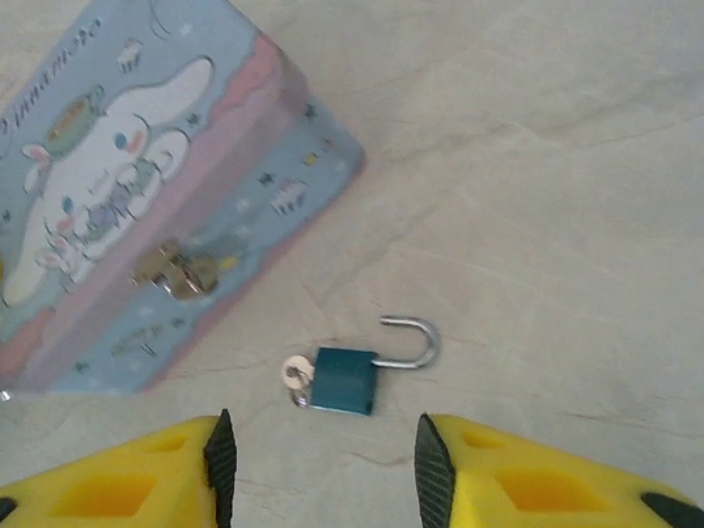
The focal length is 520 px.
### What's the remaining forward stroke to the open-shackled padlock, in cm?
9.0 cm.

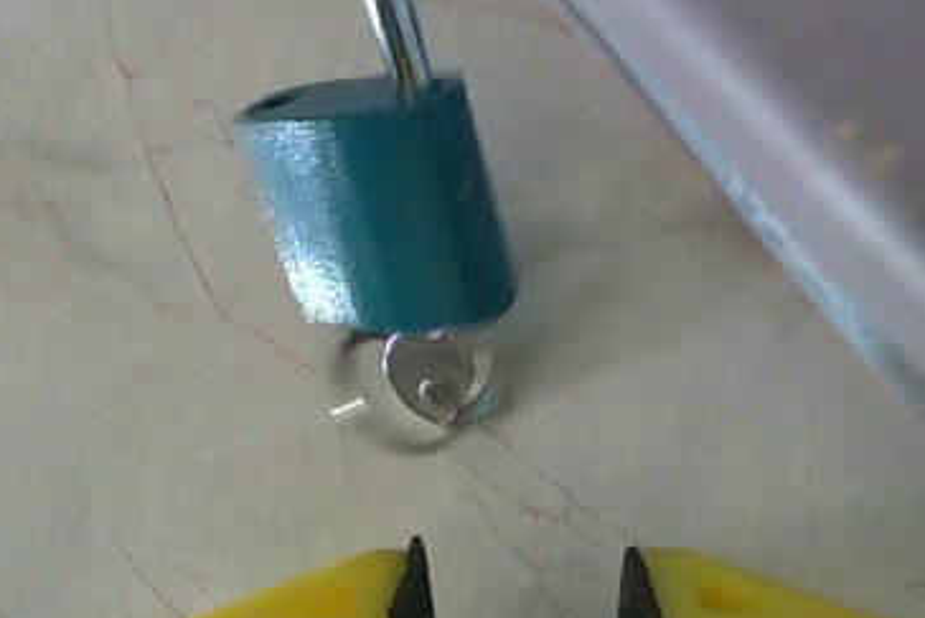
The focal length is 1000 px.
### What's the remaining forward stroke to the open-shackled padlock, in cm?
1.8 cm.

